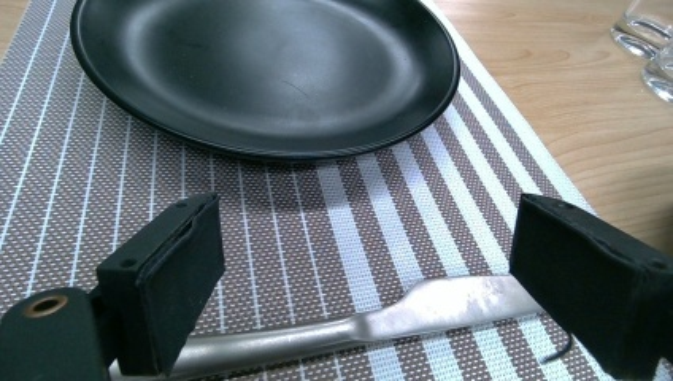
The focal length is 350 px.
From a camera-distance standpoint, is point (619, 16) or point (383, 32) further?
point (619, 16)

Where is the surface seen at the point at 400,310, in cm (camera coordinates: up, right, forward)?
(-4.7, 2.5, 13.4)

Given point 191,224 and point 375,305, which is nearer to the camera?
point 191,224

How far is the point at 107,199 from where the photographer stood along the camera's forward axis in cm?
14.7

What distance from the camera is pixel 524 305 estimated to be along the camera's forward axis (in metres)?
0.15

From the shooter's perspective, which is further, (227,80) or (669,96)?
(669,96)

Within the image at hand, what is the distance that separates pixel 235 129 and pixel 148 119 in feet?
0.13

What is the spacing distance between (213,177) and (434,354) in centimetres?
12.2

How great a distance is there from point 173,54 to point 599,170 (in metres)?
0.27

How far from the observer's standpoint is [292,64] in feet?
0.70

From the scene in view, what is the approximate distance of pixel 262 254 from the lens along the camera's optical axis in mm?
144

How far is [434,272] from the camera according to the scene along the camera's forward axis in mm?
153

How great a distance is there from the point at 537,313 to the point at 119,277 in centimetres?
15.9

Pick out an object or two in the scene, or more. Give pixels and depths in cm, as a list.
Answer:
- butter knife [373, 323]: 13.0 cm
- striped placemat [334, 221]: 15.9 cm

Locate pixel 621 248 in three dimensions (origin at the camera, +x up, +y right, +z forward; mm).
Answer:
(-11, 56, 67)

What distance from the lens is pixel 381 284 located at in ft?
0.48

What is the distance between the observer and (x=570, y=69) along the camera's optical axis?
0.29 meters

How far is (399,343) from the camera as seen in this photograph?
0.435 ft
